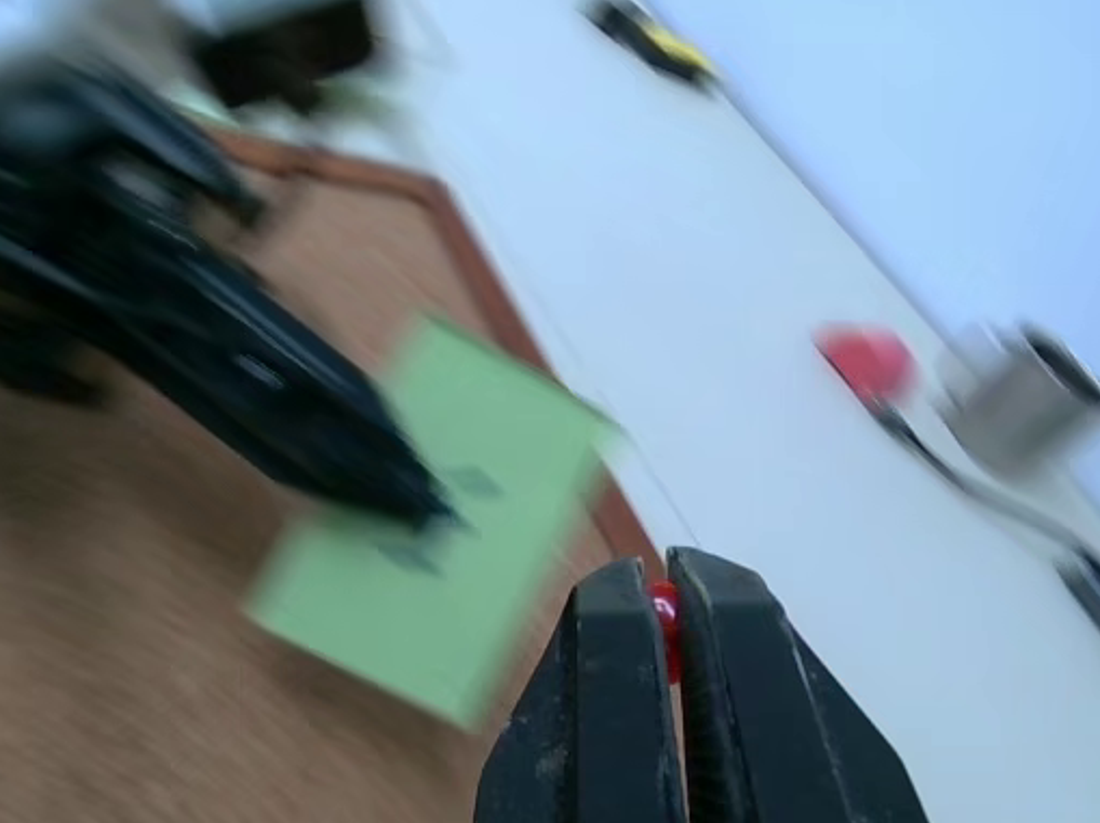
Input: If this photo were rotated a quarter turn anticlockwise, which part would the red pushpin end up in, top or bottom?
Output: Top.
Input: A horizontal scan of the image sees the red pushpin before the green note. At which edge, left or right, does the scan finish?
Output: Left.
